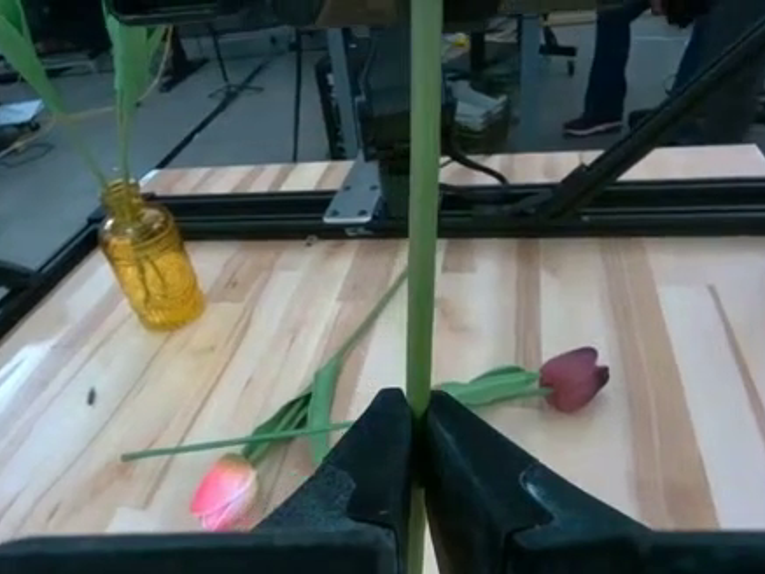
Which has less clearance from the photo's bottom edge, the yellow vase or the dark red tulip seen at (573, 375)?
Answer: the dark red tulip
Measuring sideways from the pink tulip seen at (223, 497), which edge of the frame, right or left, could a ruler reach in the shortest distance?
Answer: left
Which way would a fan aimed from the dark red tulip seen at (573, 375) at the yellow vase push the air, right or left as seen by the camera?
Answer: left
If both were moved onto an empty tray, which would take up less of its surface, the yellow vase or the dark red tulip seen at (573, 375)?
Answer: the dark red tulip
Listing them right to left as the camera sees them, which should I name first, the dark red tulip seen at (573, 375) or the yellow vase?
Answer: the dark red tulip
